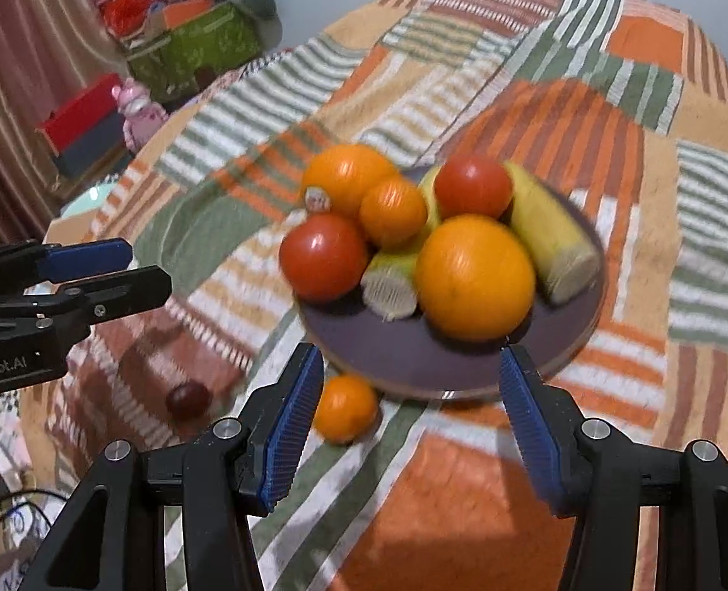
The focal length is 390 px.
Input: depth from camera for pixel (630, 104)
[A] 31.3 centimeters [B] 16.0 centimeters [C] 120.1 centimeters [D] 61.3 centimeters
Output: [A]
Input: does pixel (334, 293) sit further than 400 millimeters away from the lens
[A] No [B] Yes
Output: [A]
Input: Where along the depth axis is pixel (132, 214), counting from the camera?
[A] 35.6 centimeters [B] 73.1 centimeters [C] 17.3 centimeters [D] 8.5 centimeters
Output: [A]
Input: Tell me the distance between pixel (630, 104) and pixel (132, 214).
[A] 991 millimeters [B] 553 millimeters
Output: [B]
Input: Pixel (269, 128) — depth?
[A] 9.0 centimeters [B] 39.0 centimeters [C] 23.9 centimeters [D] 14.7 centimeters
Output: [B]
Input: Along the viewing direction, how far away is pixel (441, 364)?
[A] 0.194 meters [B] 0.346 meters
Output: [A]
